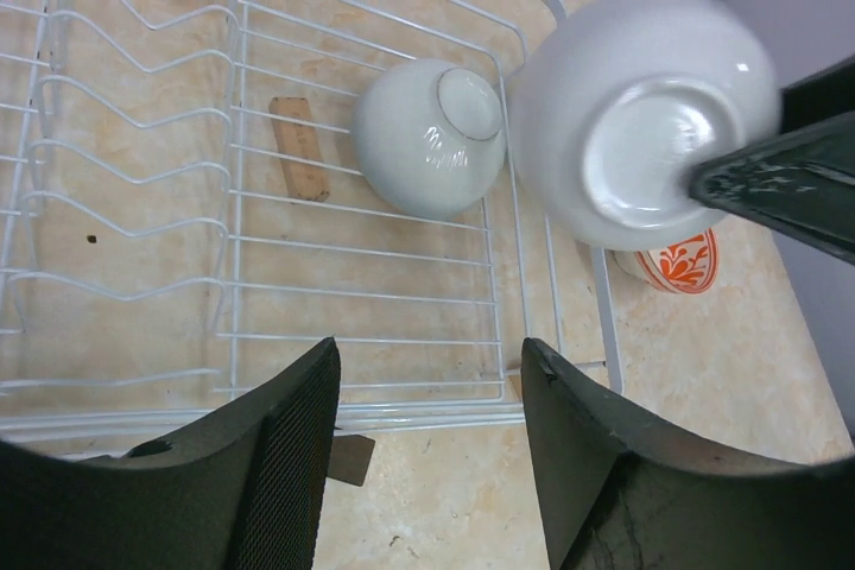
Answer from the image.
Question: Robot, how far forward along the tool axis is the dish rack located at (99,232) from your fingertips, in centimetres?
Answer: 13.3 centimetres

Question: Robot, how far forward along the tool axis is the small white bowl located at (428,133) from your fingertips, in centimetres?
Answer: 20.9 centimetres

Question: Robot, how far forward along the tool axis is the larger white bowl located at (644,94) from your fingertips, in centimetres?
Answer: 8.8 centimetres

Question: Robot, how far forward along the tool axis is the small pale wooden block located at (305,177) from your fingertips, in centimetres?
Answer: 20.4 centimetres

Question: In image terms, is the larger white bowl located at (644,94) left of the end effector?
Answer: no

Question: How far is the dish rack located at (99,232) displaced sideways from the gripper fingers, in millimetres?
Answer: left 194 millimetres

